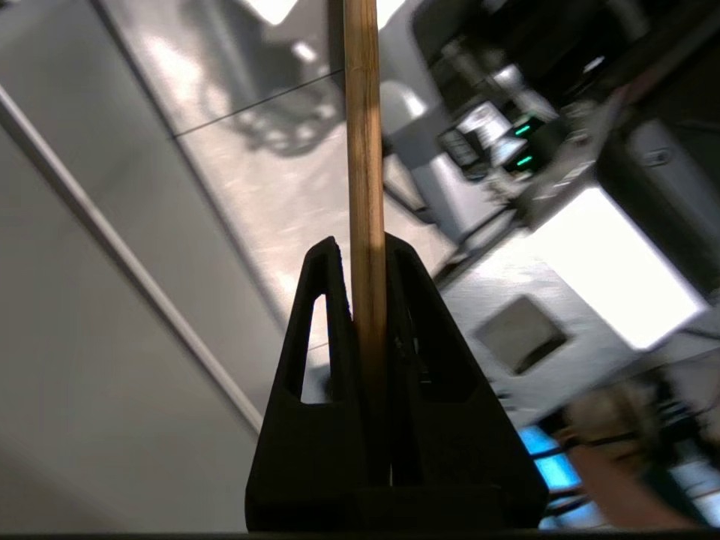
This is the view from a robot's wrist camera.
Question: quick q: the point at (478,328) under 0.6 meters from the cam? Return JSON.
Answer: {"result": true}

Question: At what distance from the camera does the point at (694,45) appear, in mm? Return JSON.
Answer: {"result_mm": 319}

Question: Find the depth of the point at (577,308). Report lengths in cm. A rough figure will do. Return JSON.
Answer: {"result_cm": 35}

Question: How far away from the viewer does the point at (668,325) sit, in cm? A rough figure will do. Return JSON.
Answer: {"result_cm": 35}

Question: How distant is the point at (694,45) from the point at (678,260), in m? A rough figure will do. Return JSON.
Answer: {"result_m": 0.13}

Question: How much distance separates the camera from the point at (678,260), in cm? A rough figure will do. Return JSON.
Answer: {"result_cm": 33}

